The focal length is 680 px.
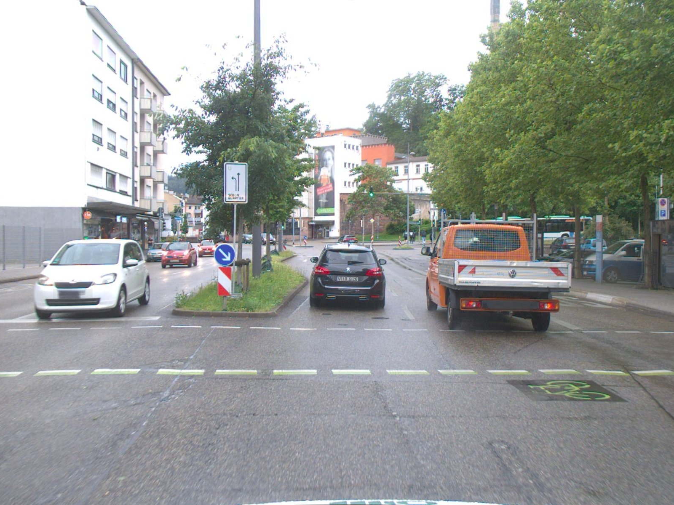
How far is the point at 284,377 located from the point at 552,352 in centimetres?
446

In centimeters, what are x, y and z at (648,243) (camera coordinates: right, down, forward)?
(1191, -32, 2580)

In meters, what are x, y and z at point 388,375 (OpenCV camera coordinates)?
(0.61, 1.39, 8.05)

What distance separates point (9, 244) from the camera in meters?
33.9

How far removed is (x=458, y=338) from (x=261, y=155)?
6443 mm

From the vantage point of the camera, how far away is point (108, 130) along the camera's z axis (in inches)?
1983

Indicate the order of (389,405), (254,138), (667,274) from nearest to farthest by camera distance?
1. (389,405)
2. (254,138)
3. (667,274)

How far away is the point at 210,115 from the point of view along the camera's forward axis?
15.8 metres

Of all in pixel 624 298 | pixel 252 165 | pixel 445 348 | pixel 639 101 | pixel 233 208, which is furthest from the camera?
pixel 639 101

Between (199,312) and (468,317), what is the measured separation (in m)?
5.28

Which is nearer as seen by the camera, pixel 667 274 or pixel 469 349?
pixel 469 349

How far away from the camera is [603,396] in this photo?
7.22 m

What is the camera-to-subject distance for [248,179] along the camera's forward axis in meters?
14.7

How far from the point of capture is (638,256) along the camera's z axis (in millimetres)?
30428

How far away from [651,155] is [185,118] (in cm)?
1219

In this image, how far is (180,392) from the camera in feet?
23.1

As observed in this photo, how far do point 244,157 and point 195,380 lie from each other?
720cm

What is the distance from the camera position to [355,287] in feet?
48.8

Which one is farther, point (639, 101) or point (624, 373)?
point (639, 101)

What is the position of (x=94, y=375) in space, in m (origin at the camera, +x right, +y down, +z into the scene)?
(-2.72, 1.31, 7.69)

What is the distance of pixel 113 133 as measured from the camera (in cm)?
5216

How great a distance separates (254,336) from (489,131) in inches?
884

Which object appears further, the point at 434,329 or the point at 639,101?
the point at 639,101
